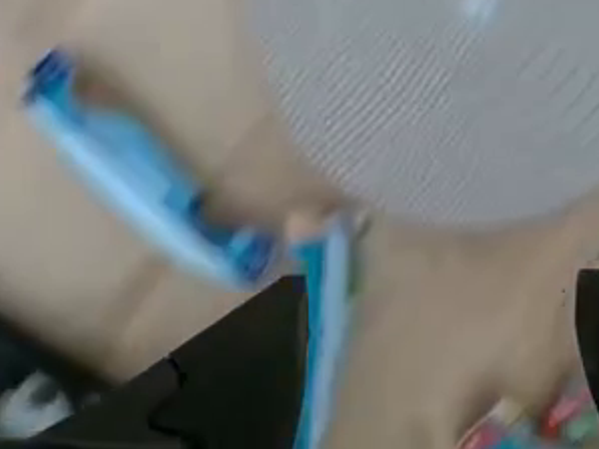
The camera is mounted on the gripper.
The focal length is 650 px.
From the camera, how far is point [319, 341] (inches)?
12.0

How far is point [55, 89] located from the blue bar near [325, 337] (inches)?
6.3

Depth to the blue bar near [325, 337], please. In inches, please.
12.1

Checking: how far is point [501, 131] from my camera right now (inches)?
11.4

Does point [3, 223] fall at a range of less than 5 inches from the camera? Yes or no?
no

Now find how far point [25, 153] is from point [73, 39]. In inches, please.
2.2

